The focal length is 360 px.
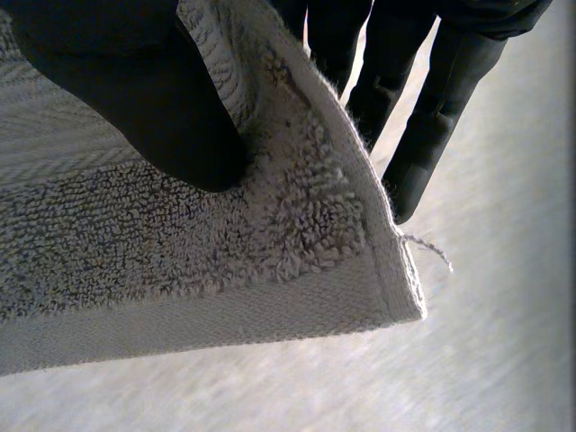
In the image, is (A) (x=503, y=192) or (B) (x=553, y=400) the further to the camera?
(B) (x=553, y=400)

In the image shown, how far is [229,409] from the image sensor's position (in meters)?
0.618

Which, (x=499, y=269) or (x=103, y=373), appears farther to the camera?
(x=499, y=269)

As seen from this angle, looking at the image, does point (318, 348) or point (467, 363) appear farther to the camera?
point (467, 363)

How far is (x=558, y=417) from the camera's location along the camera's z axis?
4.045 feet

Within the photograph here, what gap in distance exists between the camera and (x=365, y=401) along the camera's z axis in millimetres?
779

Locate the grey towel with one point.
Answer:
(181,244)

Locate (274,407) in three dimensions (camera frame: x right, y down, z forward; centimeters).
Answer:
(-1.9, 36.6, 66.3)

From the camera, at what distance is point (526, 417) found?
1.132 meters

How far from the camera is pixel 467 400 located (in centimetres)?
96.8

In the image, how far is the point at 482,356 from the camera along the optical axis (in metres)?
0.982

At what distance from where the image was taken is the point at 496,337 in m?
1.004

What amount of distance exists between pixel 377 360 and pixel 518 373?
2.038 ft

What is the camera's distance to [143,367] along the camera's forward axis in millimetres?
538

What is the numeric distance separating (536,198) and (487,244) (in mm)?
246

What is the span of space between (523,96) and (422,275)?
57.6 cm

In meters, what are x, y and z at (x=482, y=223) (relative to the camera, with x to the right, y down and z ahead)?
(0.516, 0.028, 0.919)

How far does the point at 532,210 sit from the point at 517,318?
0.325 meters
